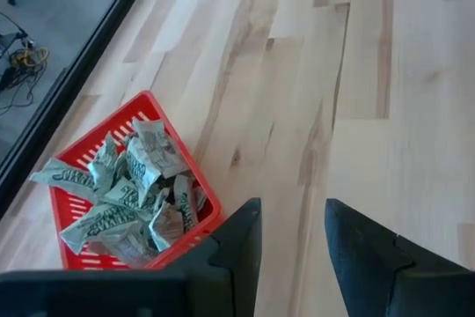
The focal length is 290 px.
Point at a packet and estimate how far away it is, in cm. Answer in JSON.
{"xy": [61, 175], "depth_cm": 23.6}
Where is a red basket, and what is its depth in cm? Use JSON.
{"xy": [143, 109], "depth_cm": 26.0}
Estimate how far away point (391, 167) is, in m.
0.21
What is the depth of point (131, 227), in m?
0.20
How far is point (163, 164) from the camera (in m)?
0.23
